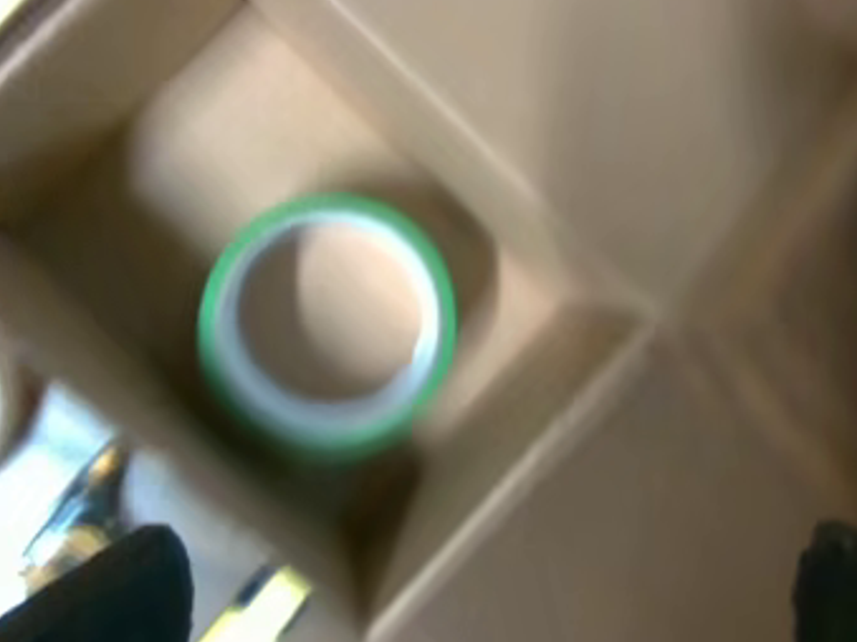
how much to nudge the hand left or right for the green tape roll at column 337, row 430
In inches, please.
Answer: 2.2 inches to the left.
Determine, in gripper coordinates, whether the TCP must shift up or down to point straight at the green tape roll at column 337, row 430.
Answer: Down.
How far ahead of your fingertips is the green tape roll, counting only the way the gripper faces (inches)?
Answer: 7.4 inches.
